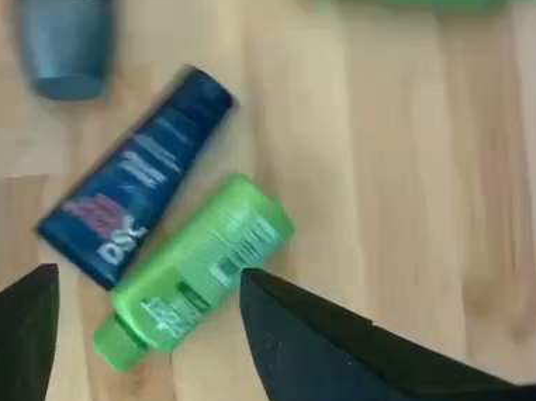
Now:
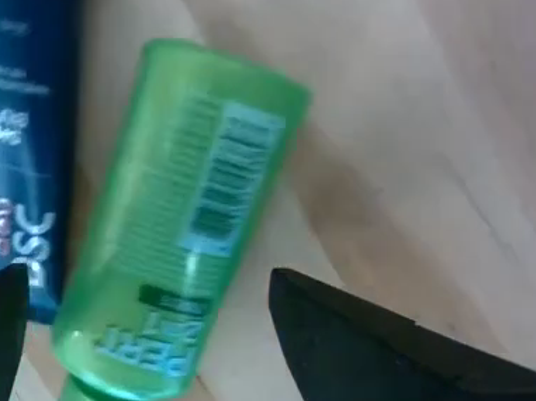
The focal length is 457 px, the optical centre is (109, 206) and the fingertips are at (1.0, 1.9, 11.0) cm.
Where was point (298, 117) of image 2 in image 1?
[286, 238]
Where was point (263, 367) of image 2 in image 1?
[210, 364]
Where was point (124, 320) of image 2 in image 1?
[164, 294]
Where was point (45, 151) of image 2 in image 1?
[161, 196]
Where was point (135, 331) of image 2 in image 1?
[167, 303]
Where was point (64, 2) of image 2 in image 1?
[202, 133]
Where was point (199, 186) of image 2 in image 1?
[230, 247]
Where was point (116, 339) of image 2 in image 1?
[154, 303]
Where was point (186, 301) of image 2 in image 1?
[199, 300]
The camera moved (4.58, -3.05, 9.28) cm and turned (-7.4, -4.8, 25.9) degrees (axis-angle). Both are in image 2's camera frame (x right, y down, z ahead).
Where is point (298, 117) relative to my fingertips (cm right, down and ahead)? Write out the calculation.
Same point in image 1: (286, 238)
Lens distortion: small
With the camera's turn undone = (286, 238) rotated by (7.4, 4.8, -25.9) degrees = (315, 88)
Disparity in y = 88 - 117 = -29 px
Pixels from centre = 88 - 206 = -118 px
Depth = (focal length · move down - pixels from centre · move ahead) / disparity = (457 · (-3.05) - (-118) · 9.28) / (-29) = (-1393.85 - (-1095.04)) / (-29) = -298.81 / (-29) = 10.3 cm
Right of the camera = (x - centre x) · depth / focal length = (298 - 109) · 10.3 / 457 = 4.3 cm
Down from the camera = (y - centre y) · depth / focal length = (117 - 206) · 10.3 / 457 = -2.0 cm
From the fingertips = (right, down, depth) - fingertips = (4.3, -2.0, 10.3) - (1.0, 1.9, 11.0) = (3.3, -3.9, -0.7) cm
Between the fingers? no
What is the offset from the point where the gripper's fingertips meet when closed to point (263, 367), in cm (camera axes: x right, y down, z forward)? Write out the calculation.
Same point in image 1: (210, 364)
Lens distortion: small
With the camera's turn undone = (210, 364) rotated by (7.4, 4.8, -25.9) degrees = (293, 238)
Disparity in y = 238 - 367 = -129 px
Pixels from centre = 238 - 206 = 32 px
Depth = (focal length · move down - pixels from centre · move ahead) / disparity = (457 · (-3.05) - 32 · 9.28) / (-129) = (-1393.85 - 296.96) / (-129) = -1690.81 / (-129) = 13.1 cm
Right of the camera = (x - centre x) · depth / focal length = (263 - 109) · 13.1 / 457 = 4.4 cm
Down from the camera = (y - centre y) · depth / focal length = (367 - 206) · 13.1 / 457 = 4.6 cm
From the fingertips = (right, down, depth) - fingertips = (4.4, 4.6, 13.1) - (1.0, 1.9, 11.0) = (3.4, 2.7, 2.1) cm
Between the fingers? no
